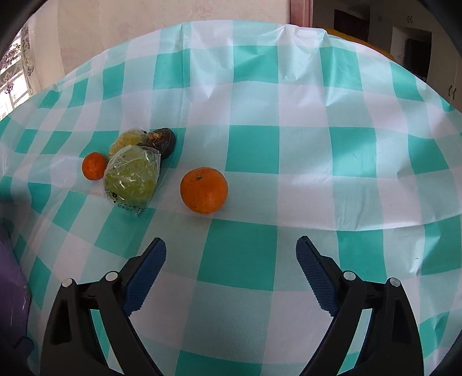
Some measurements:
the teal-and-white tablecloth at (259, 144) depth estimate (centimetres) ... 18.8
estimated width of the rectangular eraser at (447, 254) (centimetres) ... not in the image
dark brown fruit (x, y) ... (164, 141)
orange position in the image ... (203, 189)
